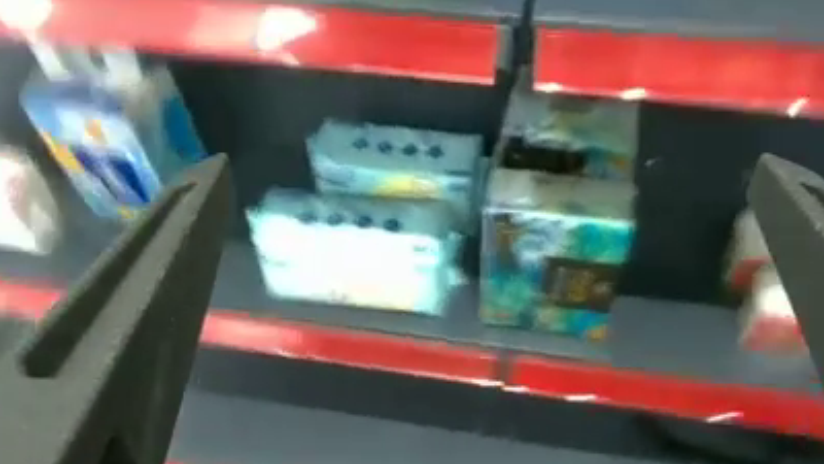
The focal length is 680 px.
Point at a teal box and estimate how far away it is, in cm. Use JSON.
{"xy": [120, 135], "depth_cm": 71.8}
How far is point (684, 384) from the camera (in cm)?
68.3
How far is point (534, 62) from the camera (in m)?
0.436
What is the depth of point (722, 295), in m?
0.761
